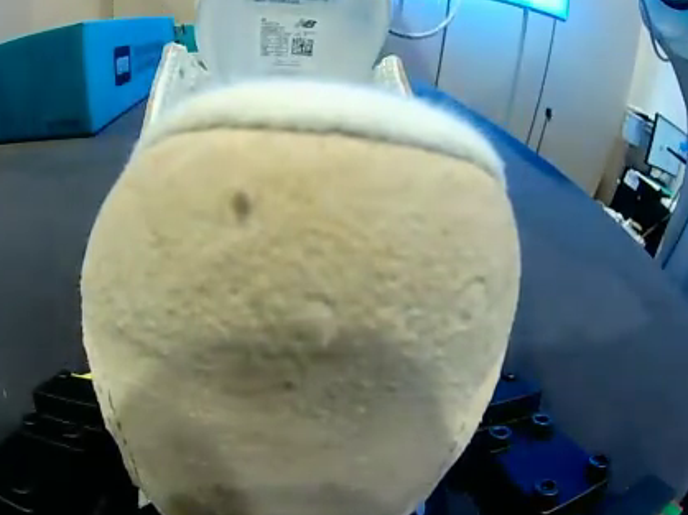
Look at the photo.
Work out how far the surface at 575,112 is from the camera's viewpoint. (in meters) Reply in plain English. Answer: Close to 1.96 m.
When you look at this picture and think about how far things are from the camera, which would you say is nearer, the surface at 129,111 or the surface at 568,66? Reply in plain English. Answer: The closer one is the surface at 129,111.
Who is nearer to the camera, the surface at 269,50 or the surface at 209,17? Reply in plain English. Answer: The surface at 209,17 is closer to the camera.
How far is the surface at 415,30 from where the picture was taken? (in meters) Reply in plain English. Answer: Close to 1.76 m.
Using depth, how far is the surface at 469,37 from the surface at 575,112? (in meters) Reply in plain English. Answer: Looks like 0.98 m.
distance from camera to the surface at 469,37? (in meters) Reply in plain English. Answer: About 1.76 m.
